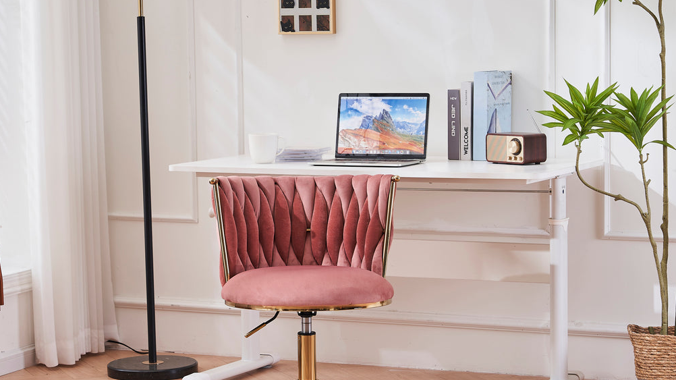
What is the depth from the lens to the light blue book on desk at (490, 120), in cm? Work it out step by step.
Edges: (486, 71), (485, 160)
Physical size across the view ≈ 31.3 cm
Apparent size = √((486 - 485)² + (160 - 71)²) = 89 px
Focal length ≈ 1020 px
Depth = focal length · physical size / apparent size = 1020 · 31.3 / 89 = 358.7 cm
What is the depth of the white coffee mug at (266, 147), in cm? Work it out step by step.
Edges: (249, 147), (284, 147)
Physical size across the view ≈ 12.3 cm
Apparent size = 284 - 249 = 35 px
Depth = focal length · physical size / apparent size = 1020 · 12.3 / 35 = 358.5 cm
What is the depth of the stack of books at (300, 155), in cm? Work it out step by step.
Edges: (277, 155), (324, 154)
Physical size across the view ≈ 17.0 cm
Apparent size = √((324 - 277)² + (155 - 154)²) = 47 px
Depth = focal length · physical size / apparent size = 1020 · 17.0 / 47 = 368.9 cm
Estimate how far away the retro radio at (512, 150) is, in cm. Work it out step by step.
Edges: (485, 148), (546, 148)
Physical size across the view ≈ 20.1 cm
Apparent size = 546 - 485 = 61 px
Depth = focal length · physical size / apparent size = 1020 · 20.1 / 61 = 336.1 cm
